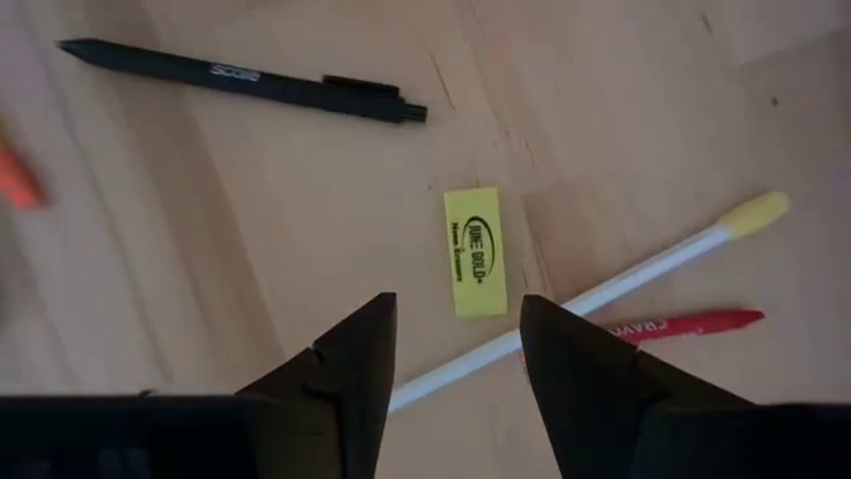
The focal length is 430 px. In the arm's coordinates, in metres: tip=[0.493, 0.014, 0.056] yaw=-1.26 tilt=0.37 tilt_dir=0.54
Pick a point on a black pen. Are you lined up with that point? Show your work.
Black pen: at (343, 95)
Spot straight below the gripper: (468, 294)
Gap right in the picture: about -0.045 m
Gap up in the picture: about 0.075 m
Picture right, in the arm's axes = (cos(yaw), sin(yaw)) = (cos(-1.26), sin(-1.26)) = (0.306, -0.952)
Picture up, in the arm's axes = (-sin(yaw), cos(yaw)) = (0.952, 0.306)
Move = gap right * picture right + gap up * picture up = -0.045 * (0.306, -0.952) + 0.075 * (0.952, 0.306) = (0.058, 0.066) m
New position = tip + move = (0.493, 0.014) + (0.058, 0.066) = (0.551, 0.080) m
Length of the move = sqrt(0.058^2 + 0.066^2) = 0.088 m
Lined up (within 0.02 m)? 0.088 >= 0.02, so no
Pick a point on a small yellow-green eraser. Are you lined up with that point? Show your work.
Small yellow-green eraser: at (474, 228)
Spot straight below the gripper: (468, 294)
Gap right in the picture: about 0.003 m
Gap up in the picture: about 0.025 m
Picture right, in the arm's axes = (cos(yaw), sin(yaw)) = (cos(-1.26), sin(-1.26)) = (0.306, -0.952)
Picture up, in the arm's axes = (-sin(yaw), cos(yaw)) = (0.952, 0.306)
Move = gap right * picture right + gap up * picture up = 0.003 * (0.306, -0.952) + 0.025 * (0.952, 0.306) = (0.025, 0.005) m
New position = tip + move = (0.493, 0.014) + (0.025, 0.005) = (0.518, 0.019) m
Length of the move = sqrt(0.025^2 + 0.005^2) = 0.025 m
Lined up (within 0.02 m)? 0.025 >= 0.02, so no
